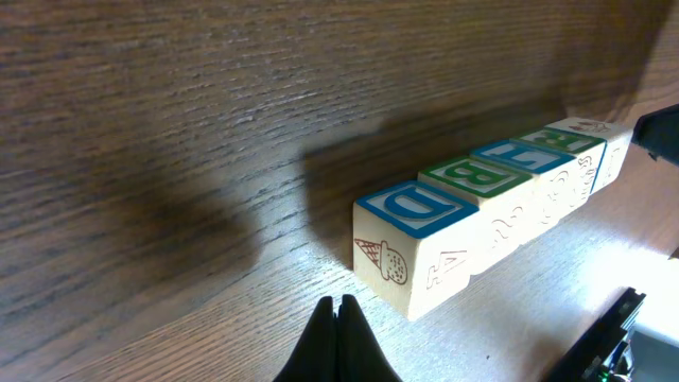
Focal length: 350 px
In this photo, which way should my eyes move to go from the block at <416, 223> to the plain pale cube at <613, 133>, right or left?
Right
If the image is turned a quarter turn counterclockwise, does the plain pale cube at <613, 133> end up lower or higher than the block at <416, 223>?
Higher
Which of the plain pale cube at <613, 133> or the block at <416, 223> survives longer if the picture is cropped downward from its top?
The block
